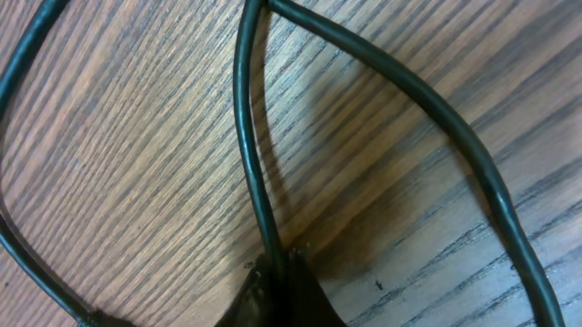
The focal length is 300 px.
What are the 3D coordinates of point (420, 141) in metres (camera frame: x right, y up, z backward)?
(0.035, 0.006, -0.079)

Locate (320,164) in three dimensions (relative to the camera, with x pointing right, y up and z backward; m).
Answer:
(0.010, -0.001, -0.087)

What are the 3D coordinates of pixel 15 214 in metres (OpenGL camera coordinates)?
(-0.119, -0.023, -0.127)

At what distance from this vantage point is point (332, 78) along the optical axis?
81 millimetres

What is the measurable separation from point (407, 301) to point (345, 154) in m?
0.049

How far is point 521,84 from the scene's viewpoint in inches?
2.76

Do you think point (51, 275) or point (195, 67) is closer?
point (195, 67)

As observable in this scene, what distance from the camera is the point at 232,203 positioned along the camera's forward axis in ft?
0.320

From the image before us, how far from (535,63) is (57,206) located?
16.6cm

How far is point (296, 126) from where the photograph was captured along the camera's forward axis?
87 millimetres

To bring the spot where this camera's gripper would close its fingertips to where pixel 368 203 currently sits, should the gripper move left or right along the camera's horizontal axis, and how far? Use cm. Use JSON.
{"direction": "right", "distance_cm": 2.4}

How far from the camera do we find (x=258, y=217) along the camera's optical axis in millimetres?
91

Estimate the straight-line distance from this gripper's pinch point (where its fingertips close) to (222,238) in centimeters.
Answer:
2.5

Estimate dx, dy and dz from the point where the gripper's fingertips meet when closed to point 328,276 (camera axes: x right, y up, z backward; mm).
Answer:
(13, -2, 0)

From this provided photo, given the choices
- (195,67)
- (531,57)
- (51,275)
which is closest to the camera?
(531,57)

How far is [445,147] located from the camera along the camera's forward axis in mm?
78

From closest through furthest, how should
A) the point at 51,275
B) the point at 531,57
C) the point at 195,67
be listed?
the point at 531,57 → the point at 195,67 → the point at 51,275

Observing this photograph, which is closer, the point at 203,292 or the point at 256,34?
the point at 256,34

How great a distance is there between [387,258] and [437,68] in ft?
0.180

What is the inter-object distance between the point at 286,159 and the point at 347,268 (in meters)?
0.039

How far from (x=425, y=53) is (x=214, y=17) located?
0.195 ft

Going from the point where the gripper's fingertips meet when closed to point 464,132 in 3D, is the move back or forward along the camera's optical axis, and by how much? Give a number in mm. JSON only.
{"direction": "back", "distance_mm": 20}

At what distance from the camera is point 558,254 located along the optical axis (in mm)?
76

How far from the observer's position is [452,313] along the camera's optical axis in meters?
0.086

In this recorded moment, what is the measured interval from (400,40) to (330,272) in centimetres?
7.1

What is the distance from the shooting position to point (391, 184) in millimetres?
83

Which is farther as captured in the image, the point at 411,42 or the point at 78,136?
the point at 78,136
